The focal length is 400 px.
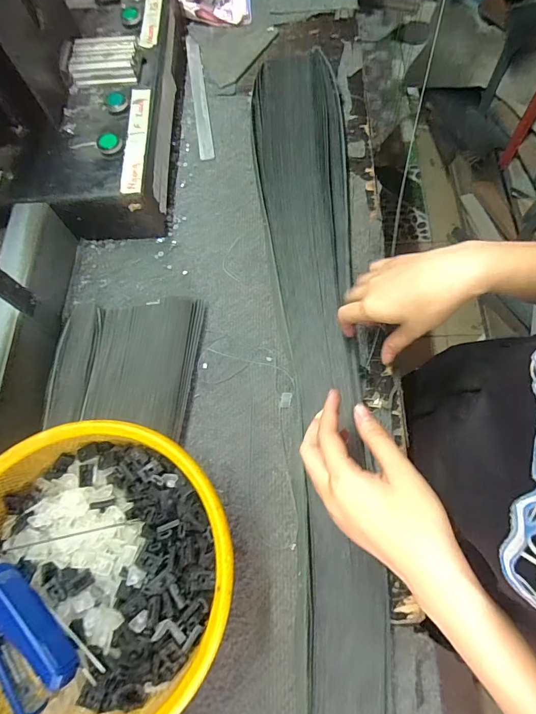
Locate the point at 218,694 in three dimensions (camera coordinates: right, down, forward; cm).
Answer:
(-4.3, 29.8, 36.0)

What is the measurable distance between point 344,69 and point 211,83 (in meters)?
0.222

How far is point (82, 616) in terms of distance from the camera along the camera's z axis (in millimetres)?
331

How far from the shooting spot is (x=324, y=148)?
1.840 ft

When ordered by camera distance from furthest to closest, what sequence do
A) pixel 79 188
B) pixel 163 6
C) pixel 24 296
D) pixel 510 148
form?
pixel 510 148 → pixel 163 6 → pixel 79 188 → pixel 24 296

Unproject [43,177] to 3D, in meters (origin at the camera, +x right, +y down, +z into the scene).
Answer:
(-0.272, -0.219, 0.485)

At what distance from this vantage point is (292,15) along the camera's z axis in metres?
0.697

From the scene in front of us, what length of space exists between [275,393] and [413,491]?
0.664ft

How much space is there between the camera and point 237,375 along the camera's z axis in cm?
45.8

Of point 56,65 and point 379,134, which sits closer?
point 56,65

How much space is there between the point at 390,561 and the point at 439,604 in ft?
0.126

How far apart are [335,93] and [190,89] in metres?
0.237

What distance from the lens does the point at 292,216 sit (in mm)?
500

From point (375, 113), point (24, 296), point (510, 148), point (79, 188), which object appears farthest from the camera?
point (375, 113)

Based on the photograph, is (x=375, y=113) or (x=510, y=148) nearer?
(x=510, y=148)

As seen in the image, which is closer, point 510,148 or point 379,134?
point 510,148

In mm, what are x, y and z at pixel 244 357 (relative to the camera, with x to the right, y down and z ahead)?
(-27, 0, 460)

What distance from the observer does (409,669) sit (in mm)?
353

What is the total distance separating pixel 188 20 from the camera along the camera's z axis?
69.0 centimetres

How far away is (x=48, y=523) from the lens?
363mm

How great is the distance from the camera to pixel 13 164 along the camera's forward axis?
1.638 ft

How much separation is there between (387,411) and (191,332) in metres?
0.242

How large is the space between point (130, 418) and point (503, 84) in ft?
4.722
